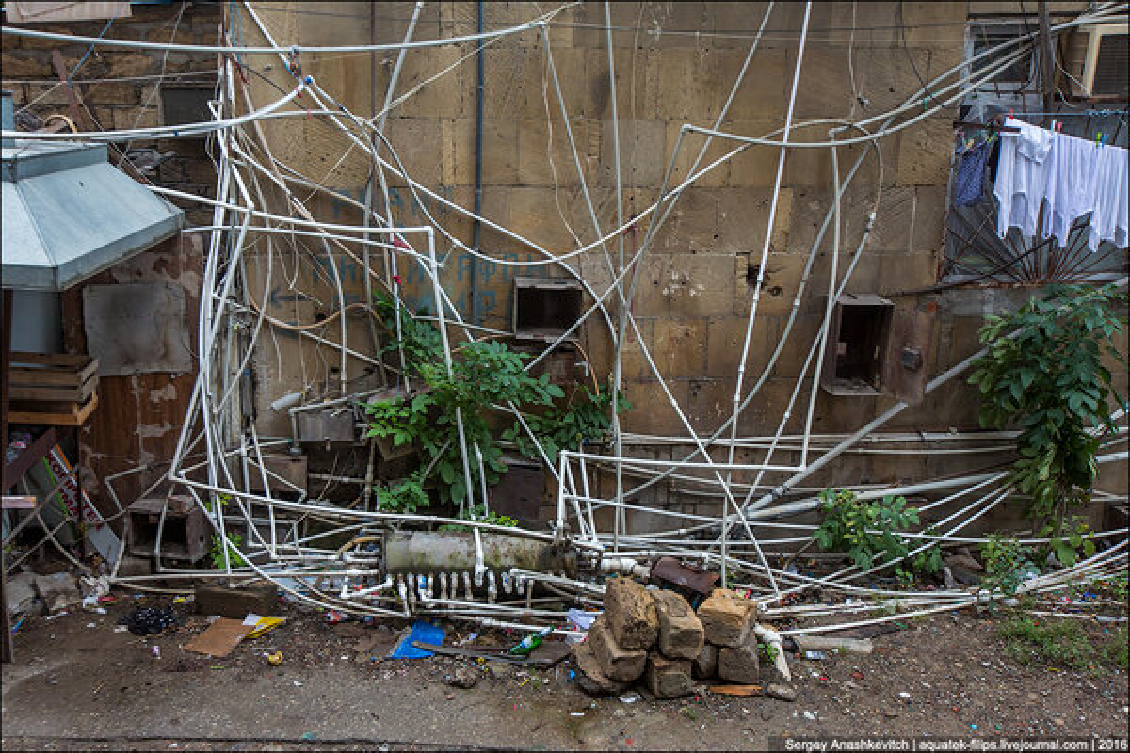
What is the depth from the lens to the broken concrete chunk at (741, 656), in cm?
492.6
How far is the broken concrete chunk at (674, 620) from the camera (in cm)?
476.2
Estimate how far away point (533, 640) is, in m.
5.28
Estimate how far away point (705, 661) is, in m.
4.94
